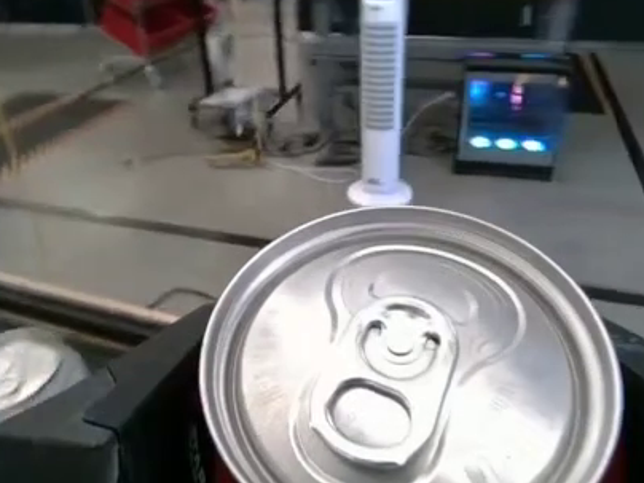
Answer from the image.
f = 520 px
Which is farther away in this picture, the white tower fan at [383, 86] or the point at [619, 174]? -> point at [619, 174]
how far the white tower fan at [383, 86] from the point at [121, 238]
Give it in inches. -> 49.5
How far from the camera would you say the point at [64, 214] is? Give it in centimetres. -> 237.1
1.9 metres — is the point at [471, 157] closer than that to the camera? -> no
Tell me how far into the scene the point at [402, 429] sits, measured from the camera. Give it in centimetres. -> 7.2
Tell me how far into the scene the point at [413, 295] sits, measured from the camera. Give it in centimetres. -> 8.6
